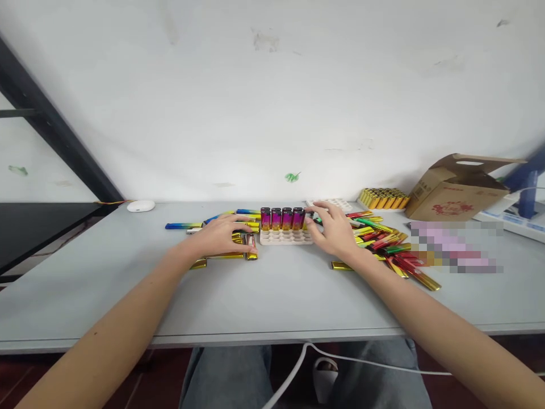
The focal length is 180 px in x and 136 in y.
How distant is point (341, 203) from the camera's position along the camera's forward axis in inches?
21.35

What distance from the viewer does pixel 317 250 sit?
0.370 meters

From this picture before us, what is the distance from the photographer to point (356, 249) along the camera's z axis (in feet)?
1.009

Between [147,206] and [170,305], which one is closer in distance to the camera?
[170,305]

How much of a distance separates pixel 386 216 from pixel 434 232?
11.0 cm

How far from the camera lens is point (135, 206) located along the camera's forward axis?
493 millimetres

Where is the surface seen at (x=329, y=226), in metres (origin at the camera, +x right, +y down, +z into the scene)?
(0.102, 0.053, 0.317)

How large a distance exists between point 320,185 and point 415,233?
0.289 meters

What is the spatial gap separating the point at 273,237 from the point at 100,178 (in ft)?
1.617

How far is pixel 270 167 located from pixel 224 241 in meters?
0.277

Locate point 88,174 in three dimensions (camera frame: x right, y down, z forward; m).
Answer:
(-0.458, -0.099, 0.468)

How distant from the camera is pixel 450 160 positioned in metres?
0.419

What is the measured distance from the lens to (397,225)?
460 millimetres

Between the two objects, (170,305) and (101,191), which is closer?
(170,305)

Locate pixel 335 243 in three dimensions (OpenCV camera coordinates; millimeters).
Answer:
(111, 90, 314)

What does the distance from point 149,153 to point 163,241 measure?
28.1 cm

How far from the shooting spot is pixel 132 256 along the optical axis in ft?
1.140

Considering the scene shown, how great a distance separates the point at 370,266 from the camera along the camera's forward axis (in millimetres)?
282

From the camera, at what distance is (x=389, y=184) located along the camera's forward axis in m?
0.537

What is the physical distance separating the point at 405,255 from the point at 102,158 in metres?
0.750
